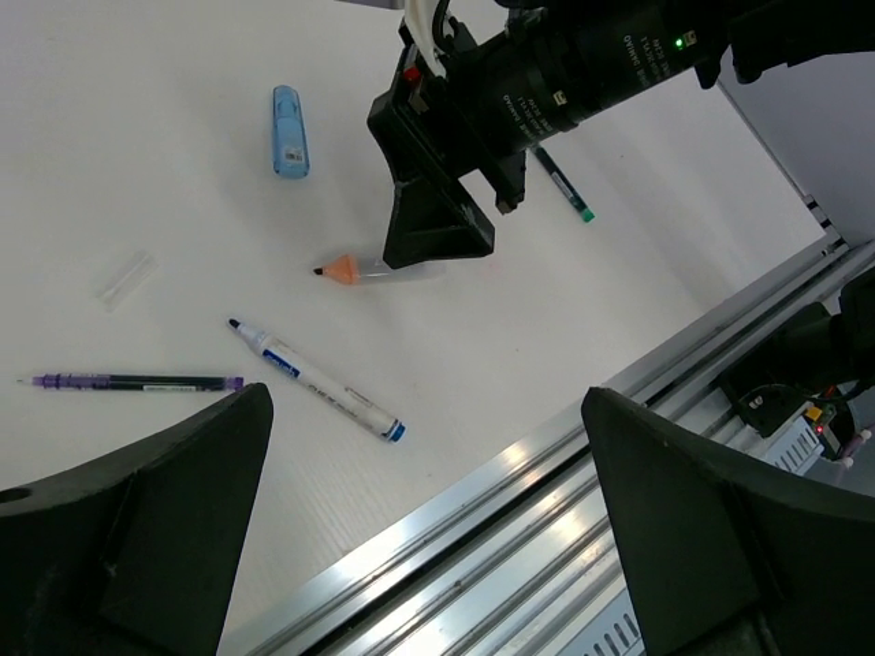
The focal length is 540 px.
The left/right displacement of the white pen @ (263,342) relative to the tool tip is 11.6 cm left.
In the gripper's forward direction, the gap from the tips to the white pen @ (263,342) measures 14.2 cm.
